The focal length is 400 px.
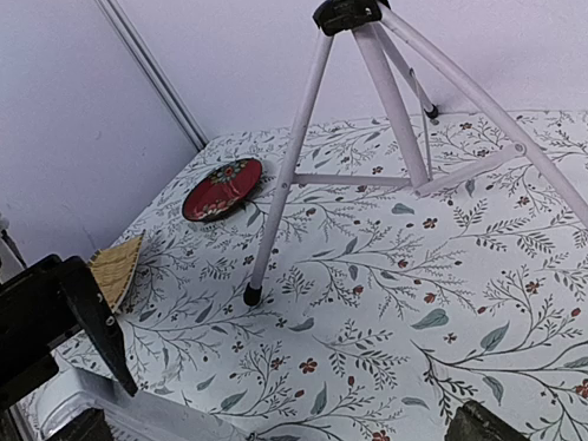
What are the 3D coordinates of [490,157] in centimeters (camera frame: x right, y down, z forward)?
(15.7, -5.1, 29.4)

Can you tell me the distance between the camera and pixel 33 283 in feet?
0.647

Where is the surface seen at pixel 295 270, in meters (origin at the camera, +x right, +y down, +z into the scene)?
(0.002, 0.058, 0.468)

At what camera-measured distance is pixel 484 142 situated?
0.482m

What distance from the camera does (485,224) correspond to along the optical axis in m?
0.385

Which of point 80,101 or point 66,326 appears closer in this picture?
point 66,326

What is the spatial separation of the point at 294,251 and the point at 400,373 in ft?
0.722

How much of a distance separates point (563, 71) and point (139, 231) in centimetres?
76.1

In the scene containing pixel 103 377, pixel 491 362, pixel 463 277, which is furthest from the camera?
pixel 463 277

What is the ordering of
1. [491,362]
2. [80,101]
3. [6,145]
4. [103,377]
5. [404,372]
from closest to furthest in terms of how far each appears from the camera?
[103,377] < [491,362] < [404,372] < [6,145] < [80,101]

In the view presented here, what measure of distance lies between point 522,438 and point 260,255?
1.173 feet

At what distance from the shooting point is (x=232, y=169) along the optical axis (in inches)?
28.59

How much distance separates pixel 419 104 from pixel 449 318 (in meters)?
0.379

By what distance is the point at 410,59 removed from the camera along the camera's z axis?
54.1cm

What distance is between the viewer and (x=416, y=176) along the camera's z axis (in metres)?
0.390

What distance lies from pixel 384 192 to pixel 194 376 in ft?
1.038

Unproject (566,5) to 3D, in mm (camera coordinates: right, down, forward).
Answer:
(325, -255, 355)

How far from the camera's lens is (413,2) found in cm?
47.2

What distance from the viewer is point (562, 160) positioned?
0.393 m

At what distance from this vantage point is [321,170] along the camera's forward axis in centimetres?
60.7

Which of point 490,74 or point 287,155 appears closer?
point 287,155

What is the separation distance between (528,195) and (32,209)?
0.832 meters

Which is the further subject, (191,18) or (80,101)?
(80,101)
